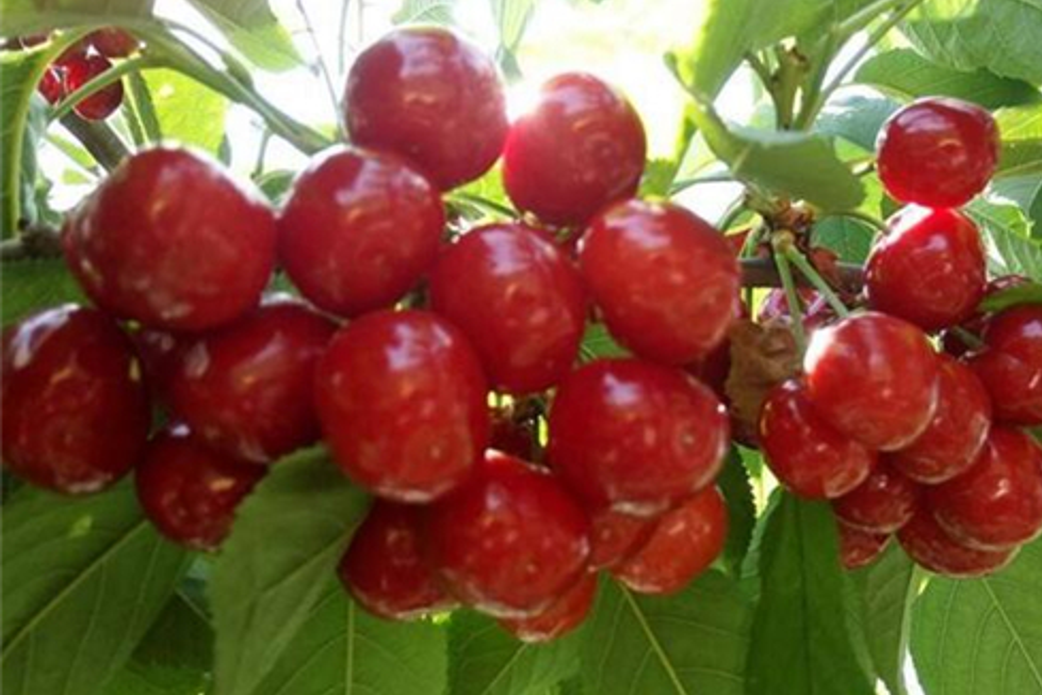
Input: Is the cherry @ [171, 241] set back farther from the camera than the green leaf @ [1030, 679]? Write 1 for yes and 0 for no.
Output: 0
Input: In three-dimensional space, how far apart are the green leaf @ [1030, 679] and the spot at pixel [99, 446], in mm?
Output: 194 millimeters
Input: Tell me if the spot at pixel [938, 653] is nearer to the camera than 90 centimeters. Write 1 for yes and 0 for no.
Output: 1
